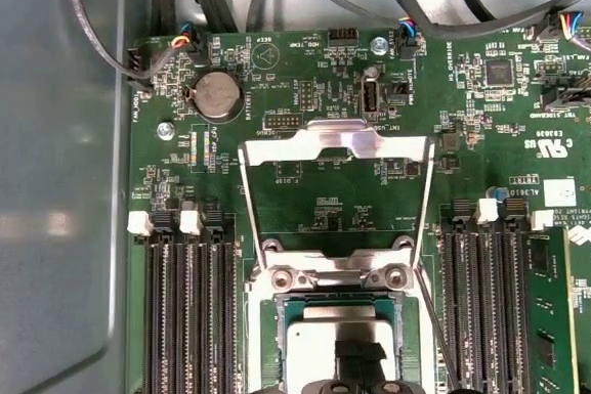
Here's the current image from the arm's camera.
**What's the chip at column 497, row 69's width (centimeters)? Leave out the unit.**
1.2

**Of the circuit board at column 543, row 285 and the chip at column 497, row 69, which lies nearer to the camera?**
circuit board

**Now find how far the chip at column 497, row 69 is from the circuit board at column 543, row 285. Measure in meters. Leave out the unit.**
0.092

